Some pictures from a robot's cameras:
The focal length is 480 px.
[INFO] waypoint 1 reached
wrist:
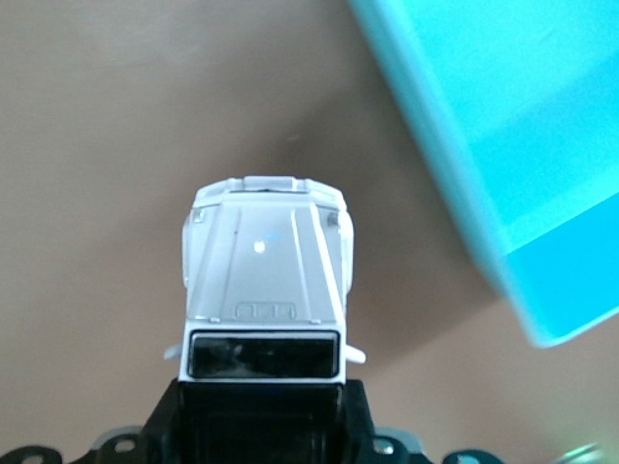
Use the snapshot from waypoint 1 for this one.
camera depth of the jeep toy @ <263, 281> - 14 centimetres
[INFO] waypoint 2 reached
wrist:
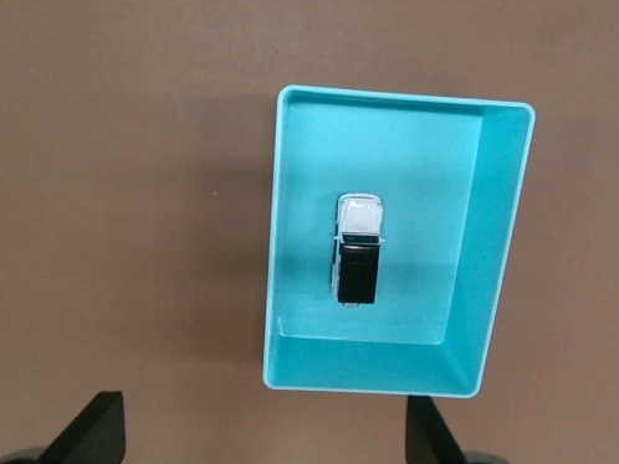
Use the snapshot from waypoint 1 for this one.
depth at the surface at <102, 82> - 31 centimetres
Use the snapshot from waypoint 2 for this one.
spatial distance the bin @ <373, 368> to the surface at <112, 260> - 34 centimetres
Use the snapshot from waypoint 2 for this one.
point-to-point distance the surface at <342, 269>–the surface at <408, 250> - 11 centimetres
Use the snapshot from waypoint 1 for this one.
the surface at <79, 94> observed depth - 31 centimetres
